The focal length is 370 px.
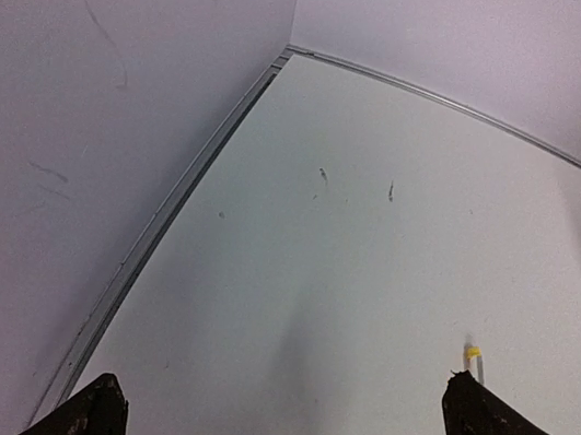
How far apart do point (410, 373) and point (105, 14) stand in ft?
0.925

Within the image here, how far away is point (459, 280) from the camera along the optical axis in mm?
280

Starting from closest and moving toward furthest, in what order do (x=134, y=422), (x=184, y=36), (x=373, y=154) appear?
(x=134, y=422), (x=184, y=36), (x=373, y=154)

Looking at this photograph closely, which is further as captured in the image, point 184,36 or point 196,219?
point 196,219

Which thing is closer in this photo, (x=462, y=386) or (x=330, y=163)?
(x=462, y=386)

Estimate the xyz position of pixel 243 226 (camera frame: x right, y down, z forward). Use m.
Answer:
(-0.036, 0.007, 0.285)

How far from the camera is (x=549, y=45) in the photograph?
370 mm

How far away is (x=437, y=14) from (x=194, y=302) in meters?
0.439

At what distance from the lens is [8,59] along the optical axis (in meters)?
0.108

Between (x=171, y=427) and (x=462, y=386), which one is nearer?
(x=462, y=386)

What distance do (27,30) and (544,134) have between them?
59.4 centimetres

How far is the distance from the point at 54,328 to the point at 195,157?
0.638 ft

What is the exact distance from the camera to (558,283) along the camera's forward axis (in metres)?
0.291

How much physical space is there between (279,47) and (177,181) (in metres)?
0.267

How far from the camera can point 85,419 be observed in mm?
71

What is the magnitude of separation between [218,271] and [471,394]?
203mm

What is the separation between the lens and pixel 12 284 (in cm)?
15.0

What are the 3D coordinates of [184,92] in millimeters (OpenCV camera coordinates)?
(-84, -98, 274)

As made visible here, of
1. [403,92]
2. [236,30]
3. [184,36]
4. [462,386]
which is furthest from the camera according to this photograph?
[403,92]

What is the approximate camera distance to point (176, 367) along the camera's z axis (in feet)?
0.696

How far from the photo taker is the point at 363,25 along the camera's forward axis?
1.485ft

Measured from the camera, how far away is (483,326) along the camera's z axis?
0.842 ft

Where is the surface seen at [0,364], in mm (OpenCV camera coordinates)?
(-153, 79, 145)
